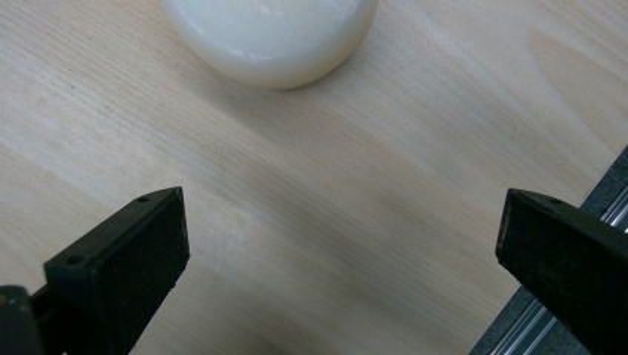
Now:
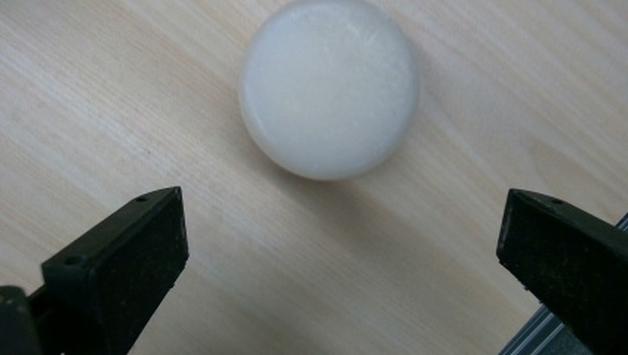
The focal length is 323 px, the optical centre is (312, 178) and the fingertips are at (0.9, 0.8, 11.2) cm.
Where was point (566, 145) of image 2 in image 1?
[572, 37]
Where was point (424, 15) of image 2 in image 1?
out of view
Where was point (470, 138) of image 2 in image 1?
[455, 36]
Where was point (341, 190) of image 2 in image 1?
[306, 112]
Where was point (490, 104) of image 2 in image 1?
out of view
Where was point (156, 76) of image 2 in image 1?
out of view
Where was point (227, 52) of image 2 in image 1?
out of view
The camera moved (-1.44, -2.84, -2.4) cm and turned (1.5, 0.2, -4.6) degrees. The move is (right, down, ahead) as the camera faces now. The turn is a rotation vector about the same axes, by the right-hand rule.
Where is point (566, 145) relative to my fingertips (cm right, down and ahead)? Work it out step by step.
Same point in image 1: (572, 37)
Lens distortion: small
Without the rotation = (572, 37) rotated by (-1.5, -0.2, 4.6) degrees = (578, 68)
Shift in y = 68 - 145 = -77 px
Pixels from centre = 68 - 178 = -110 px
Depth = (focal length * move down - pixels from centre * move ahead) / shift = (323 * (-2.84) - (-110) * (-2.4)) / (-77) = (-917.32 - 264) / (-77) = -1181.32 / (-77) = 15.3 cm
Right of the camera: about 12.2 cm
Down from the camera: about -1.6 cm
Offset = (right, down, depth) - fingertips = (12.2, -1.6, 15.3) - (0.9, 0.8, 11.2) = (11.3, -2.4, 4.1) cm
Between the fingers? no
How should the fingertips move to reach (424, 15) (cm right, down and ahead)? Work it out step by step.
Same point in image 1: out of view, so can't triangulate
Estimated depth: about 14.2 cm
Right of the camera: about 5.0 cm
Down from the camera: about -7.3 cm
Offset = (right, down, depth) - fingertips = (5.0, -7.3, 14.2) - (0.9, 0.8, 11.2) = (4.1, -8.1, 3.0) cm
Between the fingers? no
